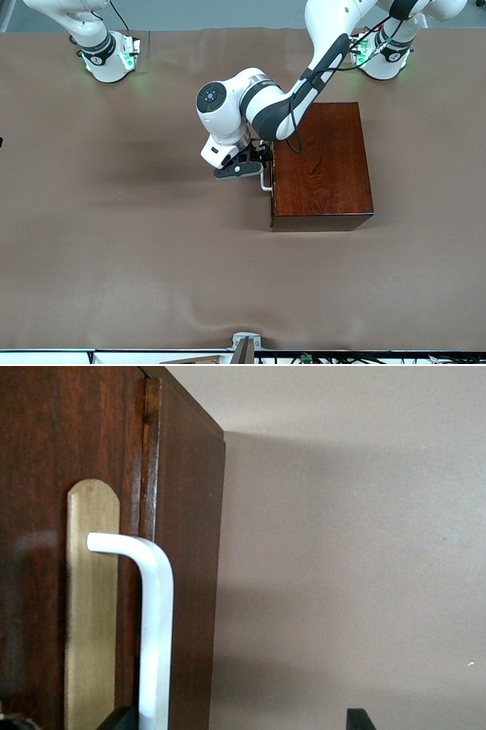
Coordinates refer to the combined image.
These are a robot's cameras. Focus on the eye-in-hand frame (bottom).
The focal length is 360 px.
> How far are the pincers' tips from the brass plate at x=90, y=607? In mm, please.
84 millimetres.
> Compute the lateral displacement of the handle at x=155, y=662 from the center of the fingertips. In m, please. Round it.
Left 0.03 metres.
